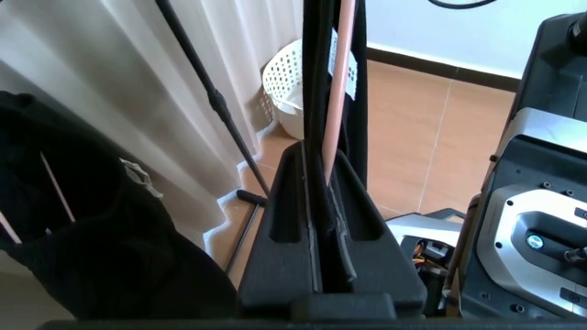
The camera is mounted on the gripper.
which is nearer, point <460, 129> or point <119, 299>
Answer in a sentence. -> Point <119, 299> is nearer the lens.
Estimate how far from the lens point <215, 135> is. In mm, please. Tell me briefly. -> 1189 millimeters or so.
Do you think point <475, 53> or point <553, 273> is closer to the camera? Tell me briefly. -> Point <553, 273>.
